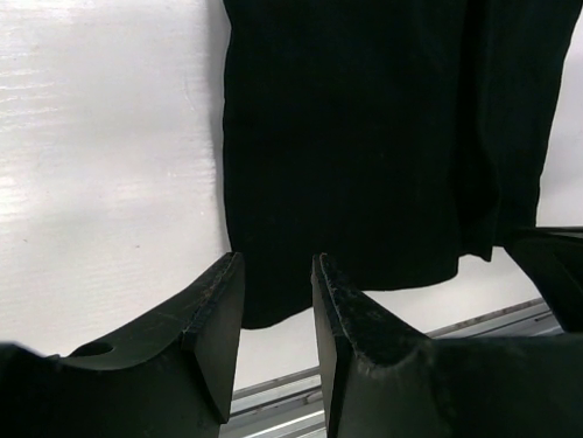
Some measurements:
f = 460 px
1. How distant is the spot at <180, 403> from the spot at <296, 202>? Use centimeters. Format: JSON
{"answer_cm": 19}
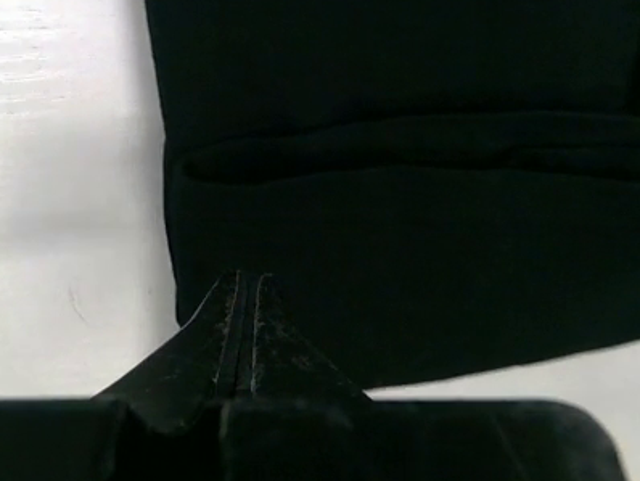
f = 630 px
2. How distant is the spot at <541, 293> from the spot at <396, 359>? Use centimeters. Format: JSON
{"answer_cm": 5}
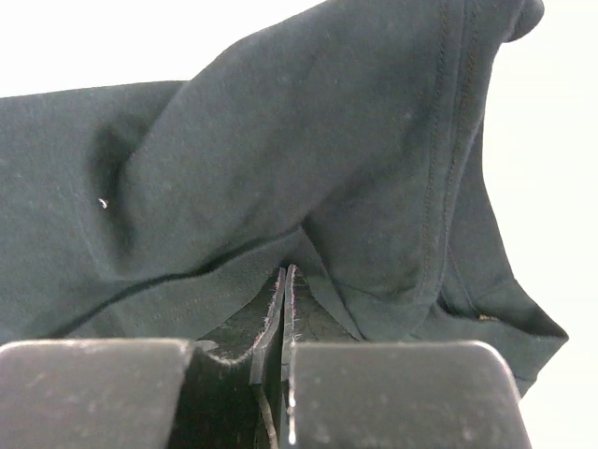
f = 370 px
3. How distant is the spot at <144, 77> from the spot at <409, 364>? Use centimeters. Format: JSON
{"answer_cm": 14}
